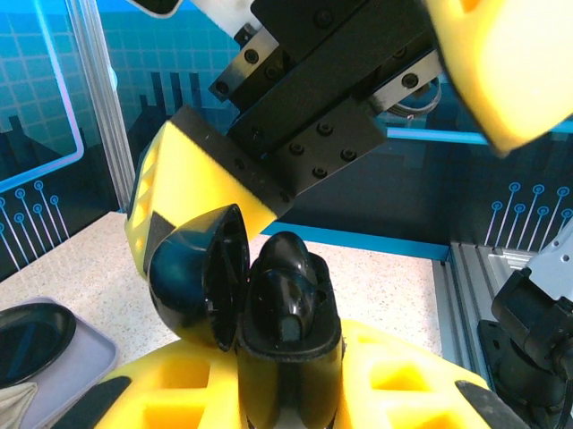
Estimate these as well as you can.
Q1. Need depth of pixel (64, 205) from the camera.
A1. Maybe 0.688 m.

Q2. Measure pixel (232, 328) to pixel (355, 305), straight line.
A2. About 0.487 m.

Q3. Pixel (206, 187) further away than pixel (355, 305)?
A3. nope

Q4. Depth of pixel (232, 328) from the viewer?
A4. Somewhere near 0.068 m.

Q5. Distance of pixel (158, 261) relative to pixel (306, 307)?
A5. roughly 0.028 m

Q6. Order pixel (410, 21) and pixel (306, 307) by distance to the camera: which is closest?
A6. I'd say pixel (306, 307).

